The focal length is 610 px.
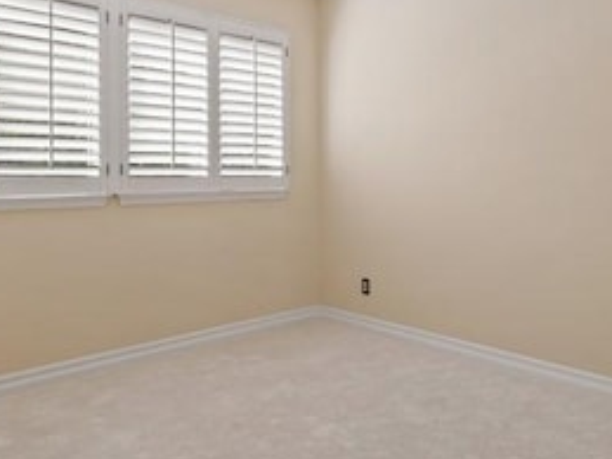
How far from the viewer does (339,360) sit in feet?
12.1

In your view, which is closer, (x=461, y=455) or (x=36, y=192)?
(x=461, y=455)

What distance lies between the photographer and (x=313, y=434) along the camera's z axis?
271 cm

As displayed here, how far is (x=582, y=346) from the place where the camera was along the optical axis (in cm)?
309

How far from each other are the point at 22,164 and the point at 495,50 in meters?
2.69

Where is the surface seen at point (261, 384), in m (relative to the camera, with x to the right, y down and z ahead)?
(-0.21, 0.81, 3.36)

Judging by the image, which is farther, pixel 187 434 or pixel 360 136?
pixel 360 136

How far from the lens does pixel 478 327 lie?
364 cm

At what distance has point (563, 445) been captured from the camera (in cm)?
245

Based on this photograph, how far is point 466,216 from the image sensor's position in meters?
3.69

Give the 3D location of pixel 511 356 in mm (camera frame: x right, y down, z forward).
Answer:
(1214, 726, 3452)

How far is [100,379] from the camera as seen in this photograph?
11.7 feet

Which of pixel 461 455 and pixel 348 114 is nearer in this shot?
pixel 461 455

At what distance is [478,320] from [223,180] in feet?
6.34

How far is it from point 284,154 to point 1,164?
187cm

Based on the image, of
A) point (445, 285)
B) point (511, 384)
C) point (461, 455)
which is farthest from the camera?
point (445, 285)

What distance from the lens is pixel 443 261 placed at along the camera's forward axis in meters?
3.86

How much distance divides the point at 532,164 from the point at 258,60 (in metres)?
2.11

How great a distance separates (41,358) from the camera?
355 cm

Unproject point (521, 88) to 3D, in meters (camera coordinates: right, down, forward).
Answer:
(1.25, -0.81, 3.29)

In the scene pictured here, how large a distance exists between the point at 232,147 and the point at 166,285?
101cm

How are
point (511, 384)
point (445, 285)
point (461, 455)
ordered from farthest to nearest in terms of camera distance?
point (445, 285)
point (511, 384)
point (461, 455)

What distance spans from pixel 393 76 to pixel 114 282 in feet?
7.27
